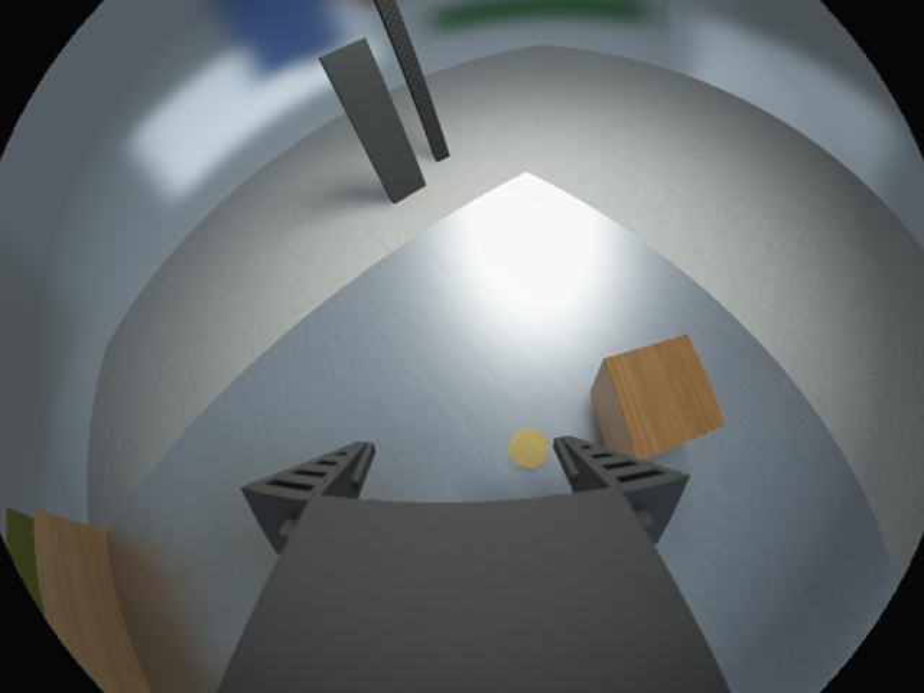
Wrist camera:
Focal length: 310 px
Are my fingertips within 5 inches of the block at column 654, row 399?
Yes.
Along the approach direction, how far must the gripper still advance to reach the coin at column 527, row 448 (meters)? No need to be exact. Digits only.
0.07
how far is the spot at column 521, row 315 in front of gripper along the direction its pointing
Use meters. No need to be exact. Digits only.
0.14
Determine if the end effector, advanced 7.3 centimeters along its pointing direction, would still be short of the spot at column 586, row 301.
Yes.
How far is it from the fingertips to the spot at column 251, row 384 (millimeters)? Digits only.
280
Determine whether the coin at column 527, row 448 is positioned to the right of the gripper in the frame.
Yes.
